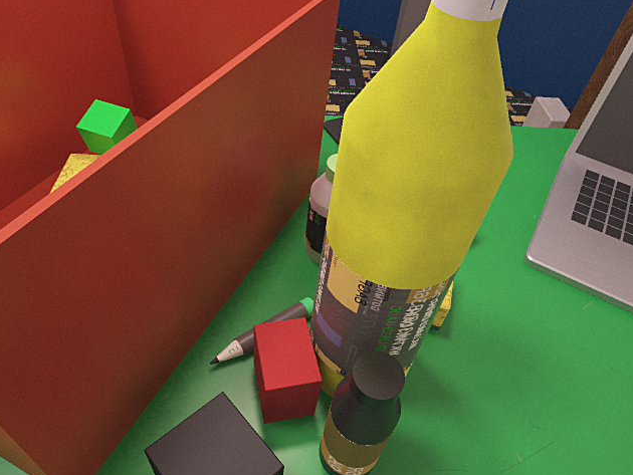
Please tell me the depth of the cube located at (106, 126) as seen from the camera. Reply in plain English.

It's 48 cm away.

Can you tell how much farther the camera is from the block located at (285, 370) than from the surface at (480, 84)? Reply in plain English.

Roughly 13 cm farther from the camera.

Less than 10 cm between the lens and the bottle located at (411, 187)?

no

